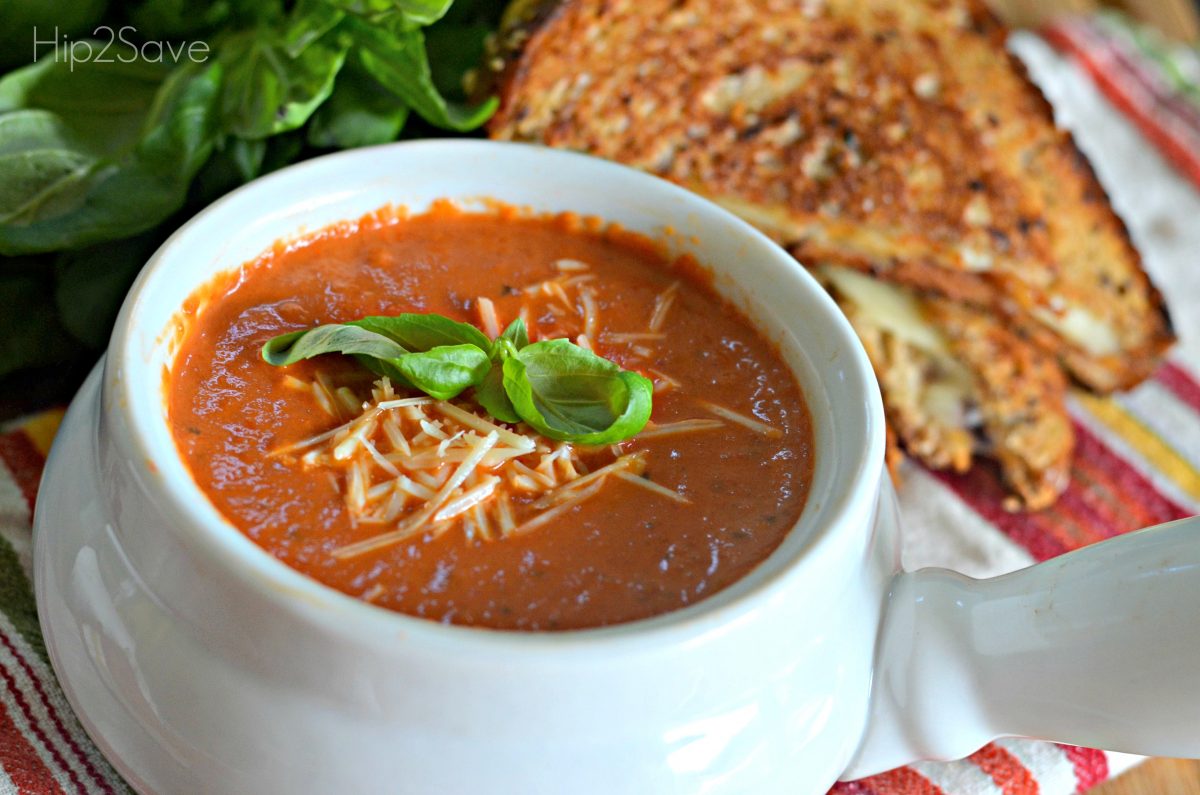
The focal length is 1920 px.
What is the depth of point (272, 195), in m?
0.333
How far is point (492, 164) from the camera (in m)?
0.352
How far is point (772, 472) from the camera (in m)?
0.308
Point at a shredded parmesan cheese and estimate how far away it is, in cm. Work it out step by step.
Pixel: (440, 467)
Edge pixels: (271, 453), (638, 471)
Apparent size = sqrt((638 - 271)^2 + (471 - 453)^2) = 367 px
True size ≈ 5.6 cm
Distance from the camera = focal length * true size / apparent size = 1920 * 5.6 / 367 = 29.3 cm
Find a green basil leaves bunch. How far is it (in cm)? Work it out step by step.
Pixel: (490, 368)
Edge pixels: (266, 342), (648, 407)
Apparent size = sqrt((648 - 266)^2 + (407 - 342)^2) = 387 px
True size ≈ 6.2 cm
Distance from the camera = focal length * true size / apparent size = 1920 * 6.2 / 387 = 30.8 cm
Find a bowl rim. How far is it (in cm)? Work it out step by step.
Pixel: (492, 638)
Edge pixels: (108, 410), (876, 488)
Apparent size = sqrt((876 - 108)^2 + (488 - 410)^2) = 772 px
True size ≈ 11.1 cm
Distance from the camera = focal length * true size / apparent size = 1920 * 11.1 / 772 = 27.6 cm
